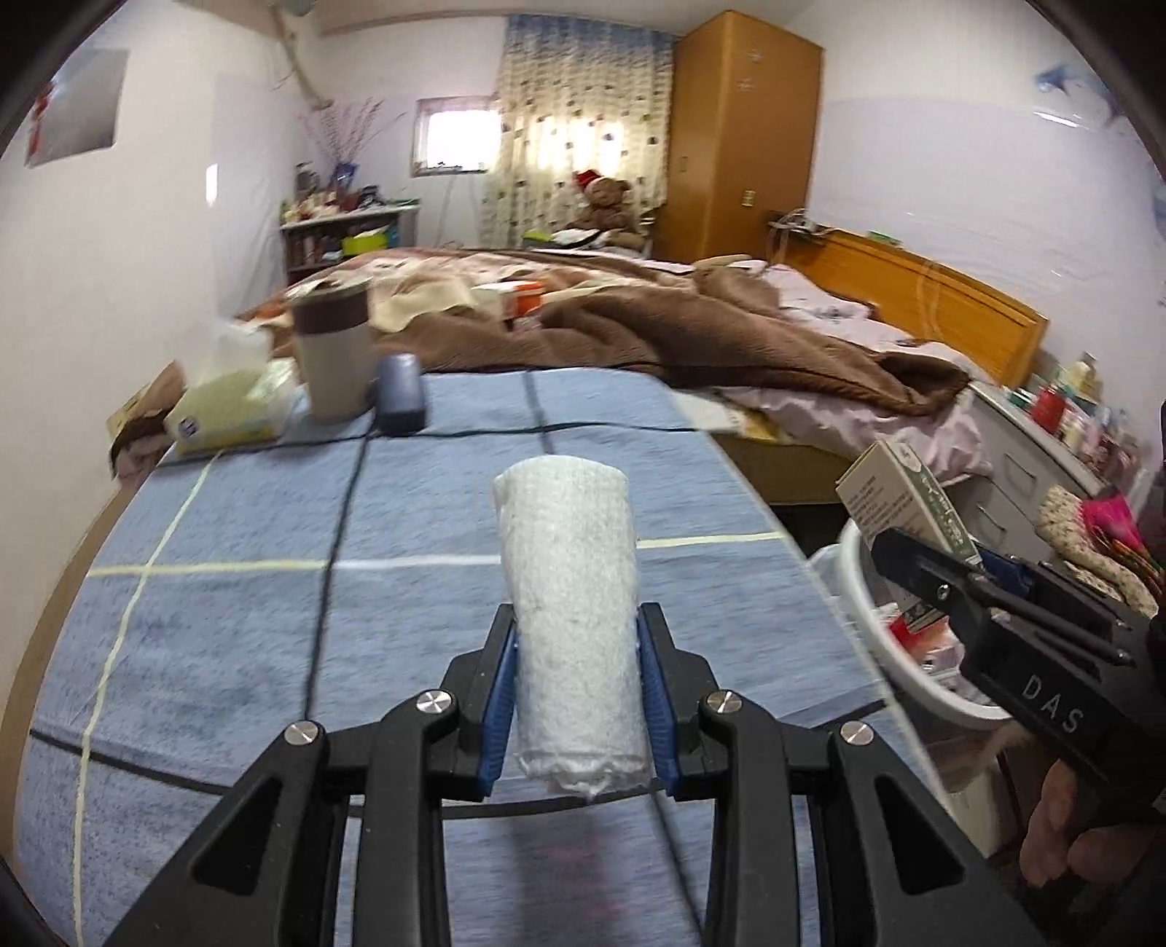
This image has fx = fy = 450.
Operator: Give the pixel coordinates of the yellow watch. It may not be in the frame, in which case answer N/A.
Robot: N/A
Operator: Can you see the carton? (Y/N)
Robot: Y
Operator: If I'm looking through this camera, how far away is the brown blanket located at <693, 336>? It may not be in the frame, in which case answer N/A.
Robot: 726 millimeters
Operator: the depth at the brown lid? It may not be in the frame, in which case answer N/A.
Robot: 330 millimeters
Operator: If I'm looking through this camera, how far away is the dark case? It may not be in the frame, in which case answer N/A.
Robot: 394 millimeters
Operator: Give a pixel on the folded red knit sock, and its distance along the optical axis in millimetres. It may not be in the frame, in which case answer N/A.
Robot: N/A
